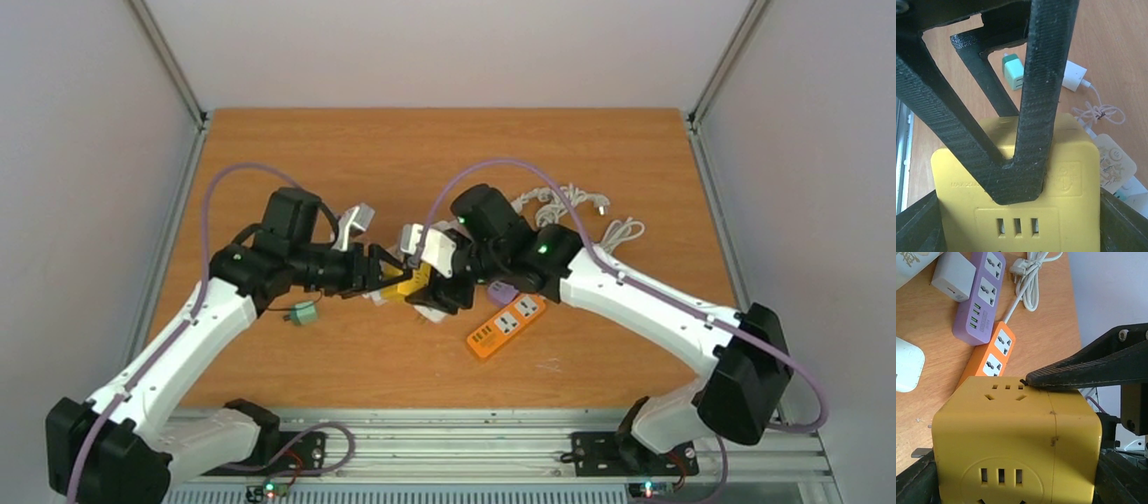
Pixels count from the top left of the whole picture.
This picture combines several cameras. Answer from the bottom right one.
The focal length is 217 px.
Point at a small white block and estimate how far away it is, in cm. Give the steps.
Pixel: (952, 277)
Opposite edges: (934, 270), (972, 281)
Size in pixels = √((972 - 934)² + (281 - 270)²) = 40 px
Actual size ≈ 5.2 cm
Distance from the camera = focal length · actual size / size in pixels = 217 · 5.2 / 40 = 28.2 cm
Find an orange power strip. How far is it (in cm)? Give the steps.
Pixel: (991, 354)
Opposite edges: (972, 352), (1004, 367)
Size in pixels = √((1004 - 972)² + (367 - 352)²) = 35 px
Actual size ≈ 5.7 cm
Distance from the camera = focal length · actual size / size in pixels = 217 · 5.7 / 35 = 35.3 cm
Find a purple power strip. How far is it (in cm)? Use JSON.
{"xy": [981, 299], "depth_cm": 31.8}
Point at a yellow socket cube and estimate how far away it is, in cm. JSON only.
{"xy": [1016, 435], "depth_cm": 7.1}
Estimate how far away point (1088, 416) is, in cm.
7.4
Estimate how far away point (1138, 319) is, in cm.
62.4
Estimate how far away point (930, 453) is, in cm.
8.0
